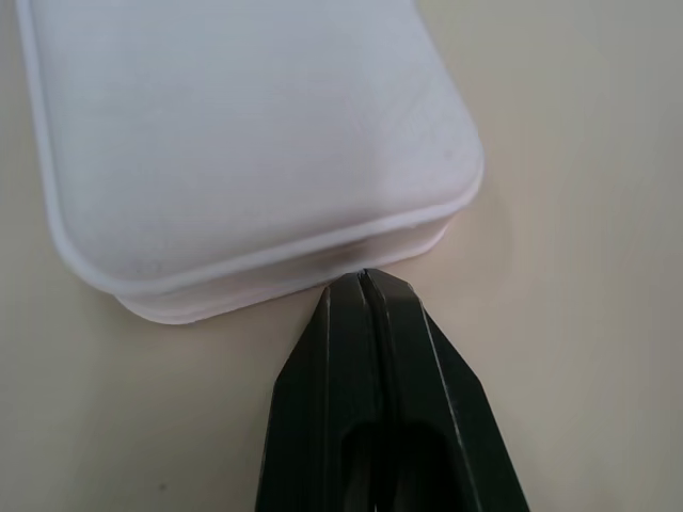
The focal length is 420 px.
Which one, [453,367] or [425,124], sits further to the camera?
[425,124]

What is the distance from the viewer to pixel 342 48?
0.090m

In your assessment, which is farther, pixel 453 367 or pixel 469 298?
pixel 469 298

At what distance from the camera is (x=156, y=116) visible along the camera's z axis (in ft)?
0.258

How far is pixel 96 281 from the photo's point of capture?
0.068 metres

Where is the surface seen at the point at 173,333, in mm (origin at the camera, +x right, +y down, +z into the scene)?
(-35, 17, 90)

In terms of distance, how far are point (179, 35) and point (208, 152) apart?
0.029 m

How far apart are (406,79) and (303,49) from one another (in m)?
0.023

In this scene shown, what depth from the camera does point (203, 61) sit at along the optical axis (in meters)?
0.084

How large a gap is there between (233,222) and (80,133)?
0.108 feet

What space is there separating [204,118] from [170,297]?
0.111 ft

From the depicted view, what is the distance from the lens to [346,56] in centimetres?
8.9

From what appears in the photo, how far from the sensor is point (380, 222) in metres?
0.079

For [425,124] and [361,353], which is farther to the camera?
[425,124]

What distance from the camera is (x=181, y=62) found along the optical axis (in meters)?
0.084

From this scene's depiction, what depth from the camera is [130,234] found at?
2.76 inches

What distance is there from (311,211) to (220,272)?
19mm

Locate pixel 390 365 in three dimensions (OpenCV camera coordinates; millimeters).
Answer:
(8, 16, 60)

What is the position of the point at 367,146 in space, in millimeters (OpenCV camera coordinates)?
(6, -21, 81)

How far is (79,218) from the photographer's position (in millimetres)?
70
